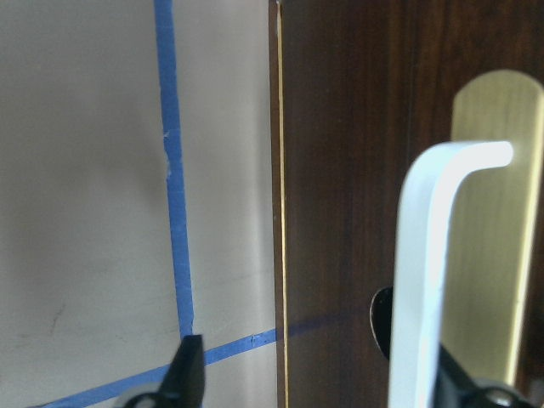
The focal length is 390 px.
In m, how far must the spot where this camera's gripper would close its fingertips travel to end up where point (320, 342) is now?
0.082

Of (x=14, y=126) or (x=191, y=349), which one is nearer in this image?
(x=191, y=349)

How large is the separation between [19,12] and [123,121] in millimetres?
66

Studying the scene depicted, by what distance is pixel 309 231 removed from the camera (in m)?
0.231

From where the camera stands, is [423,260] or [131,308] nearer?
[423,260]

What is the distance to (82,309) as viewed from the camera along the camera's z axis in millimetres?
218

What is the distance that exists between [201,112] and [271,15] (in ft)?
0.241

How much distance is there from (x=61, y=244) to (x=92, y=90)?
0.082 meters

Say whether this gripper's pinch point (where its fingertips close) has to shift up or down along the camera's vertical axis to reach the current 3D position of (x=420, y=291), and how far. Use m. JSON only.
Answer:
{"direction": "up", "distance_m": 0.031}

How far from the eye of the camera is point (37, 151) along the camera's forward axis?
195mm

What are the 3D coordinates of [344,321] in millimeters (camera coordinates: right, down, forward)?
(38, 63, 213)

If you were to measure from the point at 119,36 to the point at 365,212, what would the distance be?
15.5cm

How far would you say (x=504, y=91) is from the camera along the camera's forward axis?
0.118 m

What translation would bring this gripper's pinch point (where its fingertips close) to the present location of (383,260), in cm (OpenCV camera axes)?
(3.8, -3.2, 2.1)

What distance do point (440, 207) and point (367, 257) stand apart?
8.4cm

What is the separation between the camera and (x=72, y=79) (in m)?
0.197

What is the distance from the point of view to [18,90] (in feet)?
0.614

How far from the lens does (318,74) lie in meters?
0.206

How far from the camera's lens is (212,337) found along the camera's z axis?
0.856ft

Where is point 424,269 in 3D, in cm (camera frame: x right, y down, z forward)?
(4.4, 1.9, 11.5)

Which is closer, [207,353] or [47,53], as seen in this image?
[47,53]

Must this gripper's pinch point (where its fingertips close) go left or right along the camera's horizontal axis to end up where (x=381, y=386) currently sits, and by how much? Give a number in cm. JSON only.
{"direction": "right", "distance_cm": 4.0}

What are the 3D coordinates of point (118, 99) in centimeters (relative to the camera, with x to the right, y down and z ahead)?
(-8.3, -5.7, 20.9)

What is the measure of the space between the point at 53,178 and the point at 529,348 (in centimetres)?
21.6

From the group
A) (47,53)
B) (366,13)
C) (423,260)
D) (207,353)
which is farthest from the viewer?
(207,353)

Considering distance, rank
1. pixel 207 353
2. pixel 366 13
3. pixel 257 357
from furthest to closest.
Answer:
pixel 257 357 → pixel 207 353 → pixel 366 13

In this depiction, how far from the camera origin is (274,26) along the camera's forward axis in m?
0.236
